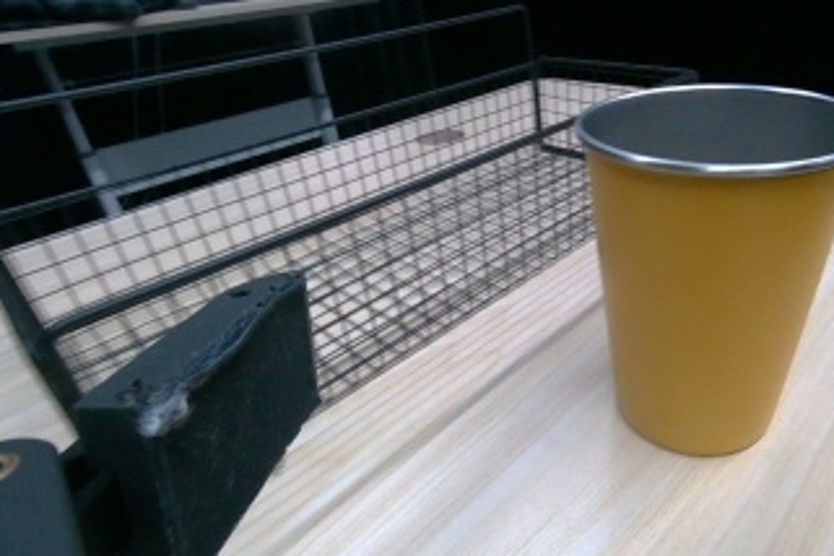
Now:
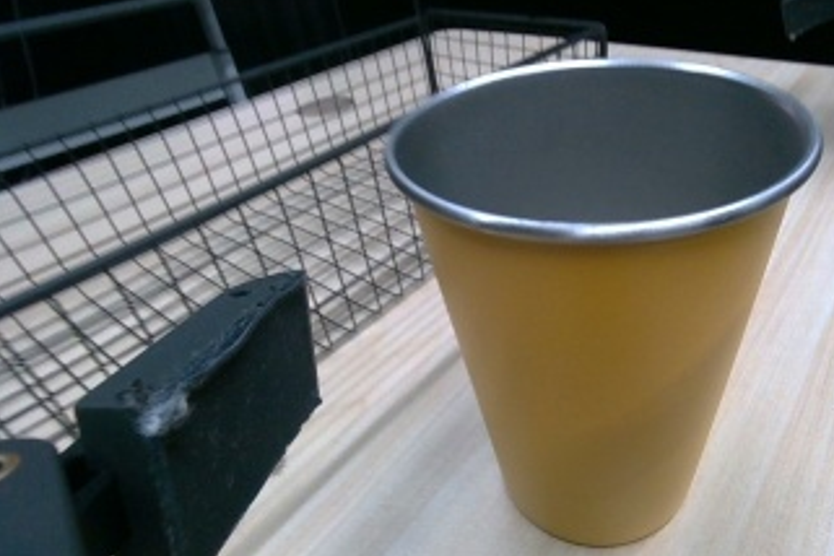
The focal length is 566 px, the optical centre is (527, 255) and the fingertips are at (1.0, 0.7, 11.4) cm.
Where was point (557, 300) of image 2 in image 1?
[686, 220]
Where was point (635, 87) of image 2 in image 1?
[737, 103]
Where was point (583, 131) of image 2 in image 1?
[693, 135]
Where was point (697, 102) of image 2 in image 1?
[784, 113]
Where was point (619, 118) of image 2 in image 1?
[722, 126]
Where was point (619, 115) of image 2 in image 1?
[723, 124]
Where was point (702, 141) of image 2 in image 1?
[787, 142]
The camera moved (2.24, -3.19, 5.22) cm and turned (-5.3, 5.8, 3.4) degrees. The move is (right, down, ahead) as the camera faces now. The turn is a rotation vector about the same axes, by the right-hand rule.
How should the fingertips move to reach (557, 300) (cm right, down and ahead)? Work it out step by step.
In image 1: (686, 220)
Lens distortion: small
With the camera's turn undone = (686, 220) rotated by (5.3, -5.8, -3.4) degrees = (623, 161)
Parallax in y = 161 - 300 = -139 px
Pixels from centre = 161 - 255 = -94 px
Depth = (focal length * move down - pixels from centre * move ahead) / parallax = (566 * (-3.19) - (-94) * 5.22) / (-139) = (-1805.54 - (-490.68)) / (-139) = -1314.86 / (-139) = 9.5 cm
Right of the camera = (x - centre x) * depth / focal length = (557 - 527) * 9.5 / 566 = 0.5 cm
Down from the camera = (y - centre y) * depth / focal length = (300 - 255) * 9.5 / 566 = 0.8 cm
Offset = (right, down, depth) - fingertips = (0.5, 0.8, 9.5) - (1.0, 0.7, 11.4) = (-0.5, 0.1, -1.9) cm
Between the fingers? yes
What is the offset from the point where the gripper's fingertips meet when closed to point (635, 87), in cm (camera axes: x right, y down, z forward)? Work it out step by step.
In image 1: (737, 103)
Lens distortion: small
With the camera's turn undone = (737, 103) rotated by (5.3, -5.8, -3.4) degrees = (668, 40)
Parallax in y = 40 - 87 = -47 px
Pixels from centre = 40 - 255 = -215 px
Depth = (focal length * move down - pixels from centre * move ahead) / parallax = (566 * (-3.19) - (-215) * 5.22) / (-47) = (-1805.54 - (-1122.3)) / (-47) = -683.24 / (-47) = 14.5 cm
Right of the camera = (x - centre x) * depth / focal length = (635 - 527) * 14.5 / 566 = 2.8 cm
Down from the camera = (y - centre y) * depth / focal length = (87 - 255) * 14.5 / 566 = -4.3 cm
Offset = (right, down, depth) - fingertips = (2.8, -4.3, 14.5) - (1.0, 0.7, 11.4) = (1.8, -5.0, 3.1) cm
Between the fingers? no
